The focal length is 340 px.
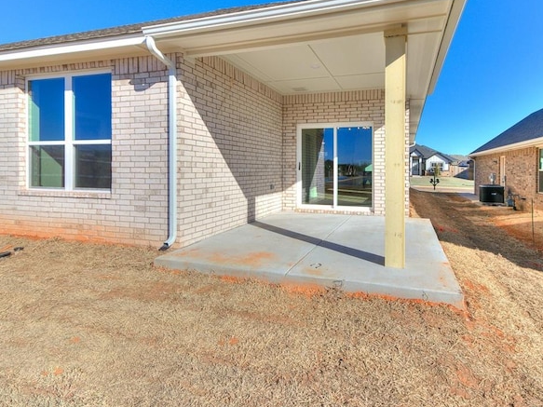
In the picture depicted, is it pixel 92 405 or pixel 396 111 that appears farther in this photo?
pixel 396 111

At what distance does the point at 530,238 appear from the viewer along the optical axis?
27.6 ft

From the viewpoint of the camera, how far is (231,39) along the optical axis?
464 centimetres

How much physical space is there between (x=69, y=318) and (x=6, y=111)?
16.2 feet

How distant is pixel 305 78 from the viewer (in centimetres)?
717

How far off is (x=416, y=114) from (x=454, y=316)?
343 inches

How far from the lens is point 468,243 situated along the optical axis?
283 inches

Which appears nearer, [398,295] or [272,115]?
[398,295]

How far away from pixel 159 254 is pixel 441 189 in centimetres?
2833

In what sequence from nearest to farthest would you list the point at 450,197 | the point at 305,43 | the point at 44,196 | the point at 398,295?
the point at 398,295
the point at 305,43
the point at 44,196
the point at 450,197

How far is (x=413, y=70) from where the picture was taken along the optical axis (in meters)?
5.97

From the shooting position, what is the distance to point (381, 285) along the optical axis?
3442 mm

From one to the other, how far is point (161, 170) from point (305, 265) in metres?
2.66

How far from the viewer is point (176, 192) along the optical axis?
508cm

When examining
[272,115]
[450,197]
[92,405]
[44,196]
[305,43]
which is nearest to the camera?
[92,405]

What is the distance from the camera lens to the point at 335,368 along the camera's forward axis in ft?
7.82

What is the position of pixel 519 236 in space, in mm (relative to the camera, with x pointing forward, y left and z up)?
(8846, -6345, -835)

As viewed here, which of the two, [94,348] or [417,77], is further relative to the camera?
[417,77]

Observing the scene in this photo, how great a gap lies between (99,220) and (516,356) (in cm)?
565

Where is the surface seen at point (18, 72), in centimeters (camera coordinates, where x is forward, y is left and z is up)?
(605, 451, 234)

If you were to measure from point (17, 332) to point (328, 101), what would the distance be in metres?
7.57

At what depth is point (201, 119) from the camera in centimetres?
563

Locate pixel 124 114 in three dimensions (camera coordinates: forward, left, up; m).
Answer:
(5.43, 2.34, 1.42)
